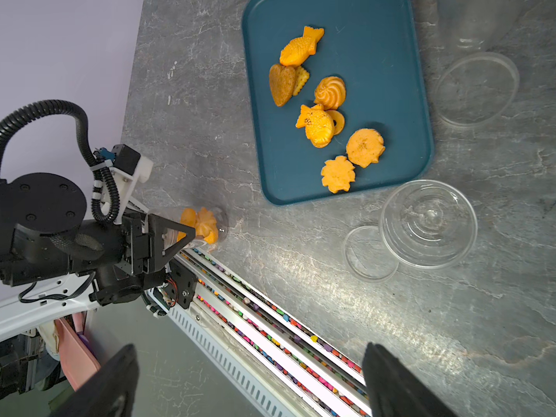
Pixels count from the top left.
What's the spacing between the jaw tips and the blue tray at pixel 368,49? 0.354 meters.
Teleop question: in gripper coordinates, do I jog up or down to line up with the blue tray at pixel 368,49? Up.
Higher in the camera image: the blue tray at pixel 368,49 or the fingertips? The blue tray at pixel 368,49.
